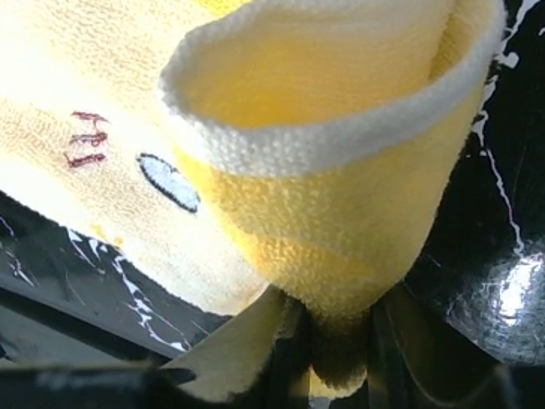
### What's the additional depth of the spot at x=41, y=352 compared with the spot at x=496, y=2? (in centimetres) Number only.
30.6

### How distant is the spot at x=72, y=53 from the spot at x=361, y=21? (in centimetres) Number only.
8.0

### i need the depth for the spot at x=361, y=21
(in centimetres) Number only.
9.5

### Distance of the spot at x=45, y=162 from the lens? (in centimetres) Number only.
18.1

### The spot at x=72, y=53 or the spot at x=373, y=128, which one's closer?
spot at x=373, y=128

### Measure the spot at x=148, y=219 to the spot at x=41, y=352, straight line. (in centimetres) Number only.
25.7

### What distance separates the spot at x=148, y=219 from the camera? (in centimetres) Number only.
18.3

